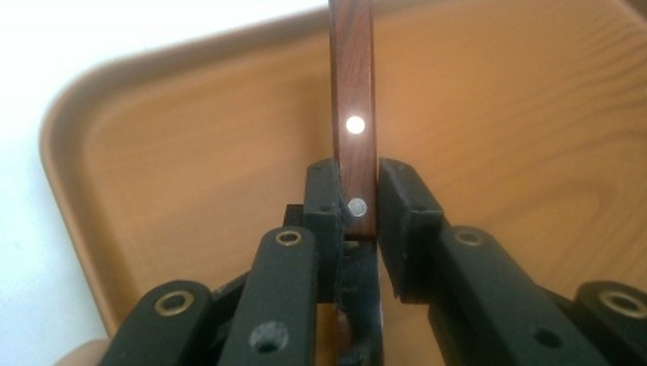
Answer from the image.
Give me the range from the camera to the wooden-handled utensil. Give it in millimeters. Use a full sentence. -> Judging by eye, the wooden-handled utensil is 97 millimetres from the camera.
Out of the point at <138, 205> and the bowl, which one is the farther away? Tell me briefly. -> No bowl in view, so I can't say.
